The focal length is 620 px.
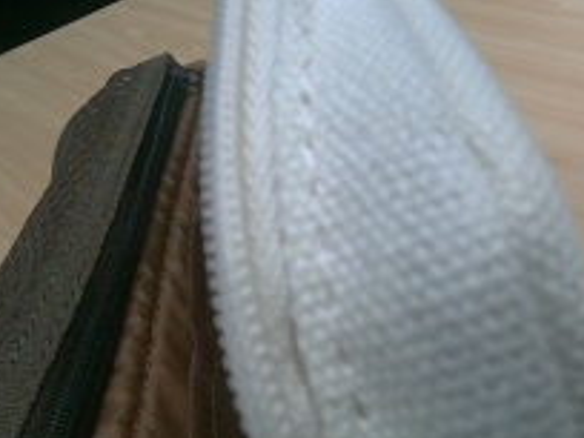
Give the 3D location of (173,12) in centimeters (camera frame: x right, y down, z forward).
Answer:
(-9.7, -17.4, 55.2)

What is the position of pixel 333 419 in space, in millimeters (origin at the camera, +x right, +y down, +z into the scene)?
(4, 20, 60)

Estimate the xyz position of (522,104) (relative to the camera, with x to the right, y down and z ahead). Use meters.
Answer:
(0.120, -0.060, 0.315)

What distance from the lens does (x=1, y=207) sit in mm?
363

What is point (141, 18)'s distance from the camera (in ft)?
1.83

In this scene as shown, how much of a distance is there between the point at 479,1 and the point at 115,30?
0.30 m

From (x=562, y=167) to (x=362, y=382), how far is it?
239 mm

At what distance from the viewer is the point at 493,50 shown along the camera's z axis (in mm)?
368

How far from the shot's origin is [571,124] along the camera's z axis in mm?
289

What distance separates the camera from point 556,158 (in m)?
0.27

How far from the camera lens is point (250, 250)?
68 mm

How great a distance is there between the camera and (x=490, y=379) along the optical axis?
58 mm

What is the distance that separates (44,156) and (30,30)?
13.19 inches

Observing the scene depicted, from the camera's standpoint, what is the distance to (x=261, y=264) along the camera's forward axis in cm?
6.7

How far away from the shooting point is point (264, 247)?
0.07m
